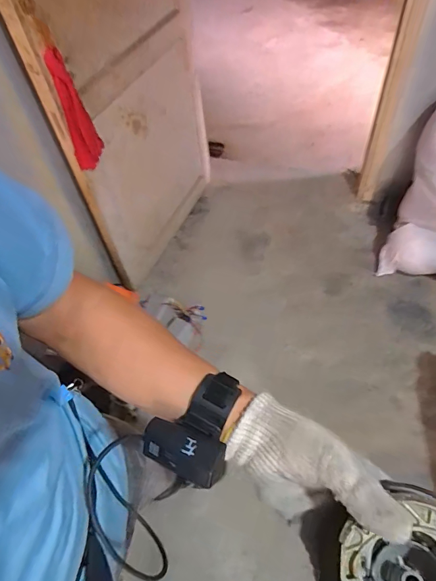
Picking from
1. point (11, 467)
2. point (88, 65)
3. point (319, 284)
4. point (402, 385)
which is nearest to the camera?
point (11, 467)

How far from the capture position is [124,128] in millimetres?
1276

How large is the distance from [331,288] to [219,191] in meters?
0.771

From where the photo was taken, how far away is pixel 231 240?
178.3cm

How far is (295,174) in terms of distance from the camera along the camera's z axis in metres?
2.075

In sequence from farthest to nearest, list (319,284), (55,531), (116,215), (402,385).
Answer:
1. (319,284)
2. (116,215)
3. (402,385)
4. (55,531)

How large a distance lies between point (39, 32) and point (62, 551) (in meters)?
0.983

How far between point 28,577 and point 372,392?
1204 mm

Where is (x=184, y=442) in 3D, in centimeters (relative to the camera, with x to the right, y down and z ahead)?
(-2.8, 12.4, 31.2)

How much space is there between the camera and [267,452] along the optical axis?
31.6 cm

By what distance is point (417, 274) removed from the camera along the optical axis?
5.139ft

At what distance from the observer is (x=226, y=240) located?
1788mm

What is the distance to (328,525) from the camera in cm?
31.2

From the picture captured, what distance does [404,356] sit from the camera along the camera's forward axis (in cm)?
137.1

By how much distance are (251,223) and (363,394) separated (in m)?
0.950

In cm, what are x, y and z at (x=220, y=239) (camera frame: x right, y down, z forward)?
(1.4, -23.9, 179.2)

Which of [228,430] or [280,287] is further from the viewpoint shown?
[280,287]

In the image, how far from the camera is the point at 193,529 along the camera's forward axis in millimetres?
1199

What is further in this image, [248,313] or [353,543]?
[248,313]

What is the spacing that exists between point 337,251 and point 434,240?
1.281 ft

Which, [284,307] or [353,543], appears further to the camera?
[284,307]

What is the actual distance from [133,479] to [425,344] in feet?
4.103

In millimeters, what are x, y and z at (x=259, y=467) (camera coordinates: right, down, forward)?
(35, 148, 320)
